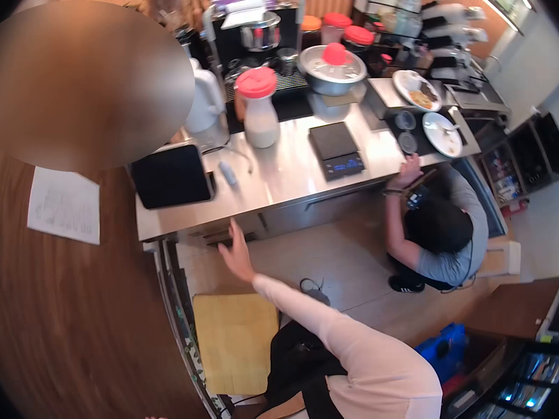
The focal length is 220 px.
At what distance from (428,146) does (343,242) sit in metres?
0.81

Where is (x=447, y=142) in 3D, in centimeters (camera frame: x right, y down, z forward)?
(69.9, -27.8, 65.8)

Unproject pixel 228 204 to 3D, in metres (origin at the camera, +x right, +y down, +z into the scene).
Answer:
(-0.164, -0.017, 0.679)

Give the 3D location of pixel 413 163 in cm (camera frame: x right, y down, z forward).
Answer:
(45.2, -15.3, 61.1)

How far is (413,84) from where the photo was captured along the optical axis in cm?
57.7

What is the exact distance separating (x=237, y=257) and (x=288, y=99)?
528mm

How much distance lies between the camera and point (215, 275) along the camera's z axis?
1.29 metres

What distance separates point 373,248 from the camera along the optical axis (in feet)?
4.28

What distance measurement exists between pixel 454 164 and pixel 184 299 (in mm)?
1579

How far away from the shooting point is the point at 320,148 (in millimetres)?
629

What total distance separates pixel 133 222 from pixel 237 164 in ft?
1.55

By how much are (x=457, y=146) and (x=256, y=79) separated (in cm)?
82.7

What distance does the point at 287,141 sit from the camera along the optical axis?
1.08 meters

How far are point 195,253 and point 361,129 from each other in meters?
1.17

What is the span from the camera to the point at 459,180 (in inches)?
26.34

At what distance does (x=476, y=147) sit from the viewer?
671 mm

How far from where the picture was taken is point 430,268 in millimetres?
662

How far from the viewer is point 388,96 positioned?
604mm
